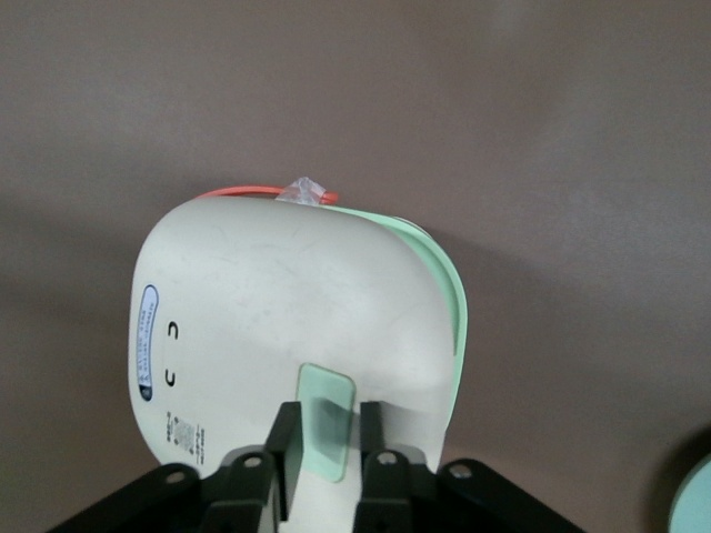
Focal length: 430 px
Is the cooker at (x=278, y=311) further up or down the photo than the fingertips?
up
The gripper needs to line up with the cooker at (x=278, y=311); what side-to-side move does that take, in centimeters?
left 2.3 cm
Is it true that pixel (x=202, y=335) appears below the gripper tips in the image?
no
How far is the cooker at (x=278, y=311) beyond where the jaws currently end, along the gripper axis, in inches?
0.7 in
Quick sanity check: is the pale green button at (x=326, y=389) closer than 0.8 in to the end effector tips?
yes
